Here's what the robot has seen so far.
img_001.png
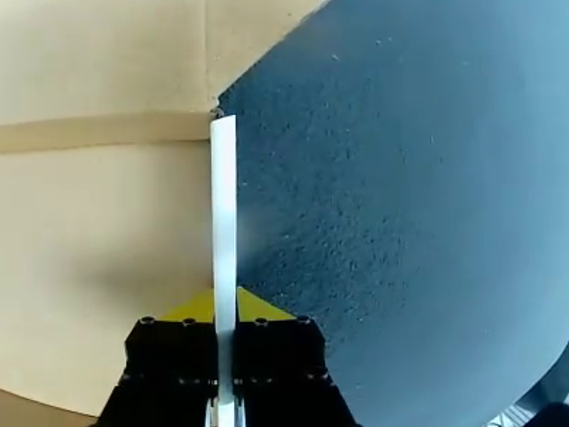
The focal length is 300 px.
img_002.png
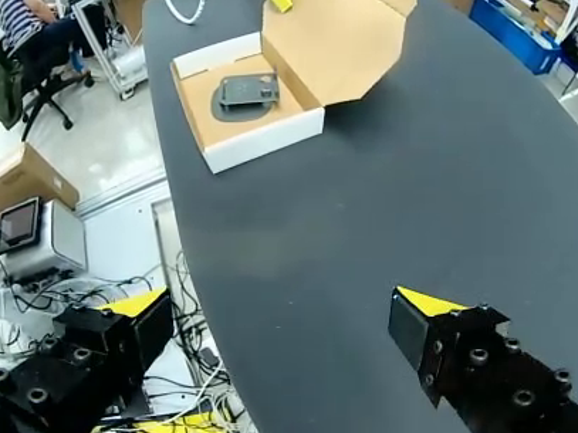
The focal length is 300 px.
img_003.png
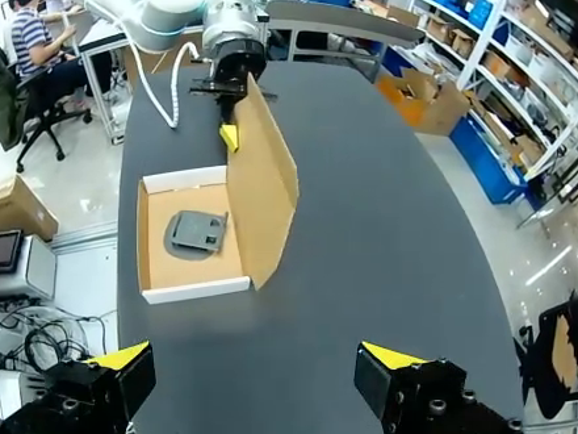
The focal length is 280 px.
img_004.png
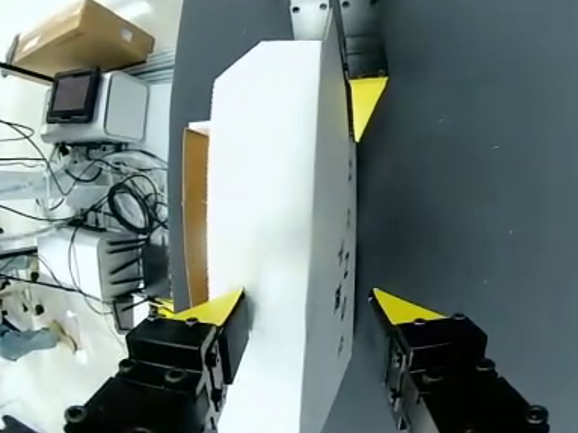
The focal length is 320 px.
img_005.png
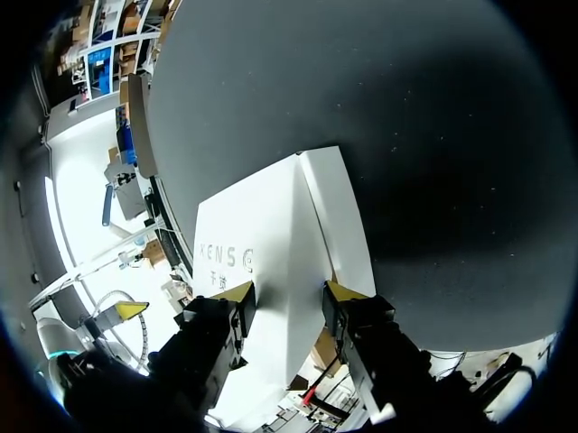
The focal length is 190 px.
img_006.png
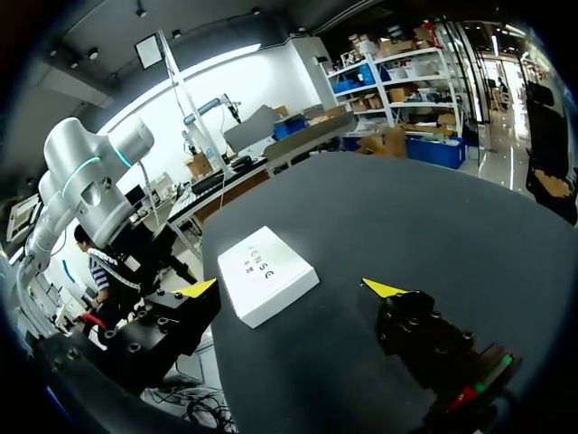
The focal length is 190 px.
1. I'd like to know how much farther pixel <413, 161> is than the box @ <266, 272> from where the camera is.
Around 190 mm
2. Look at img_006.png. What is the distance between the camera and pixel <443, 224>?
Around 267 mm
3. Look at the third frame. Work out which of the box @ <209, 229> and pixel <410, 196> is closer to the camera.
The box @ <209, 229>
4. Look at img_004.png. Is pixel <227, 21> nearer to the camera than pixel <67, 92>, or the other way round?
Pixel <227, 21>
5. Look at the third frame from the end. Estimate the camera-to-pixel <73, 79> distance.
Around 852 mm
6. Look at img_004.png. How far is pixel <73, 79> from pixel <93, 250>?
Around 593 mm
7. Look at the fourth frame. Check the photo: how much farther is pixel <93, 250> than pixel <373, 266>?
Around 646 mm
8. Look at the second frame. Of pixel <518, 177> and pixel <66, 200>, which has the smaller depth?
Pixel <518, 177>
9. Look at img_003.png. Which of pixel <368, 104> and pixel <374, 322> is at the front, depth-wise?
Pixel <374, 322>
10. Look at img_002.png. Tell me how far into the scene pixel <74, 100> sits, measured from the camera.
Around 1517 mm
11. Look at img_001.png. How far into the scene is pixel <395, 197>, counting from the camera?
Around 122 mm
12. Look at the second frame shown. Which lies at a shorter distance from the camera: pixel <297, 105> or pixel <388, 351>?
Pixel <388, 351>
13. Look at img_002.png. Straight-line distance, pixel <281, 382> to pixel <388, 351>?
Around 100 mm
